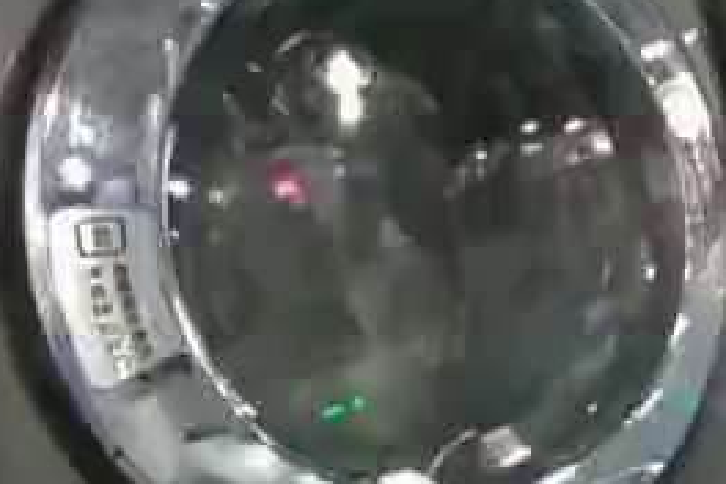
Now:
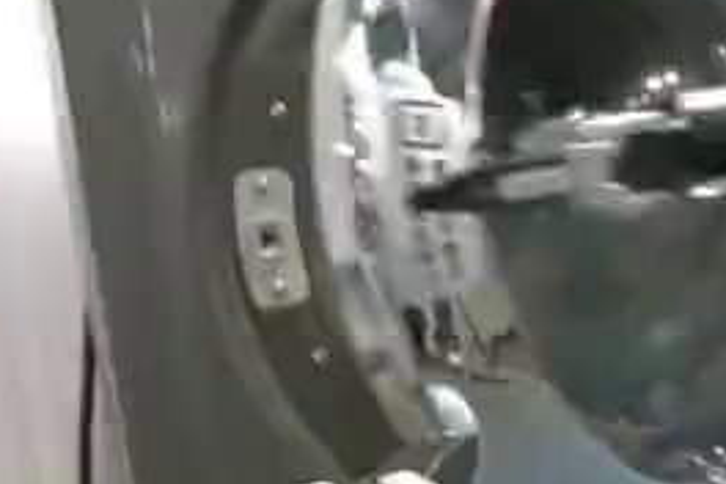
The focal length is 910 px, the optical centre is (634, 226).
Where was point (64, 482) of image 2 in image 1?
out of view
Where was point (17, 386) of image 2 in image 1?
out of view
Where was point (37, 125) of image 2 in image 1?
out of view
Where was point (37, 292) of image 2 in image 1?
out of view
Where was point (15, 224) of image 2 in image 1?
out of view
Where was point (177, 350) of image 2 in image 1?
out of view
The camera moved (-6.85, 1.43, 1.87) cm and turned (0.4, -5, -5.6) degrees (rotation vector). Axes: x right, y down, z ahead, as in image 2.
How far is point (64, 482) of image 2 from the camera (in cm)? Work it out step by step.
Same point in image 1: out of view, so can't triangulate
Estimated depth ~ 129.3 cm
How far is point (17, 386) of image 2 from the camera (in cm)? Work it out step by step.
Same point in image 1: out of view, so can't triangulate
Estimated depth ~ 127.3 cm
